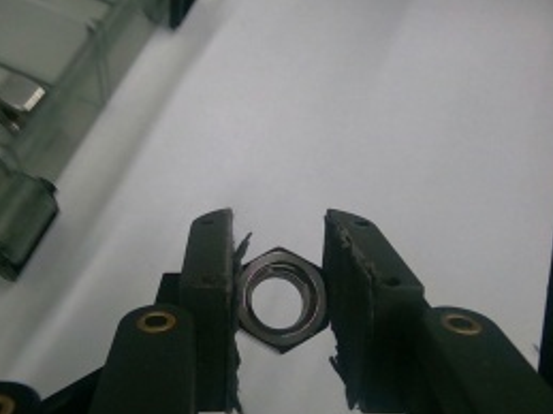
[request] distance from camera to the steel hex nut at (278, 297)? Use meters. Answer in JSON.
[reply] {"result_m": 0.16}
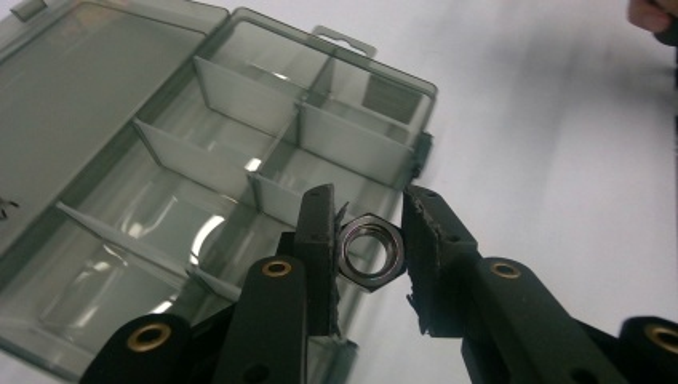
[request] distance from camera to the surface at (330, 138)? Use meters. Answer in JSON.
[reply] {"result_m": 0.20}
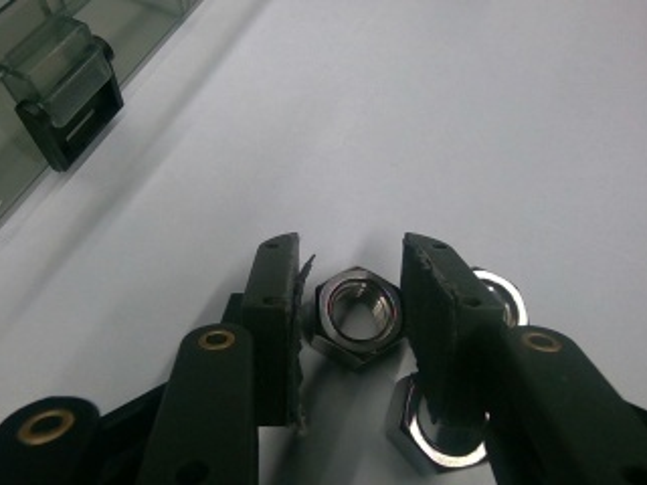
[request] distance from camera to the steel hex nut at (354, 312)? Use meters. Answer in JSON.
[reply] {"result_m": 0.10}
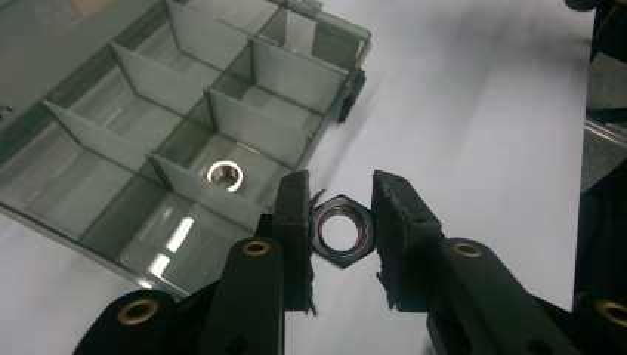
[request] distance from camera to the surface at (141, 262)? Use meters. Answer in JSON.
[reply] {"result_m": 0.17}
